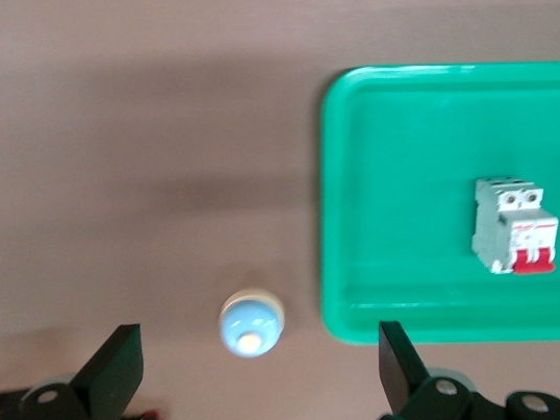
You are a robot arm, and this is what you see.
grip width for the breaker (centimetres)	6.7
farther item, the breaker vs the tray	tray
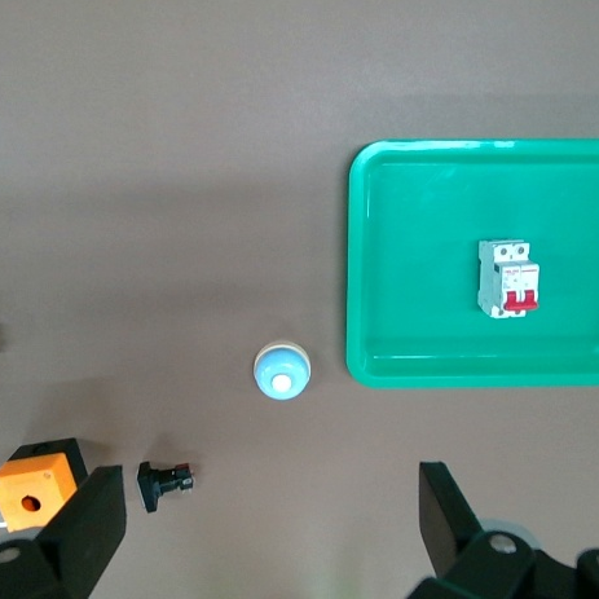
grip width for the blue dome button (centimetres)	6.2
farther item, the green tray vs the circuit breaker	green tray
